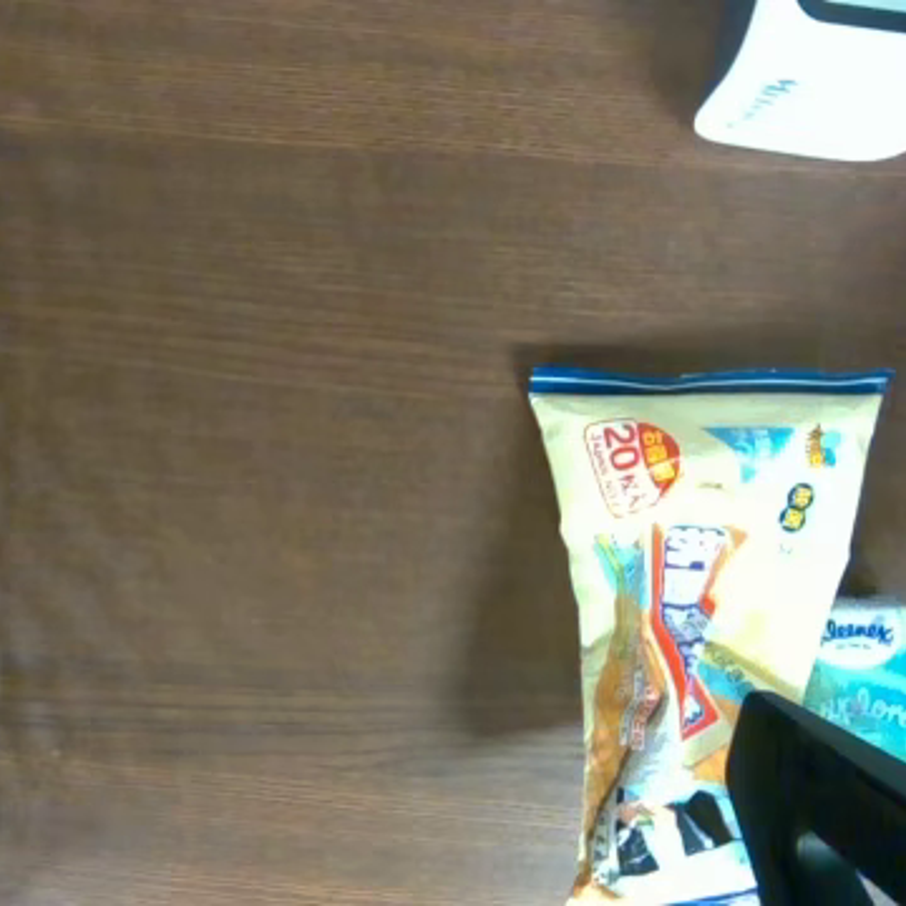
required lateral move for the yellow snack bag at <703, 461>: right
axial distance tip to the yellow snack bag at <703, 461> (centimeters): 22
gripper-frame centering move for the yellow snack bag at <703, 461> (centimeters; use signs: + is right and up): [14, -7]
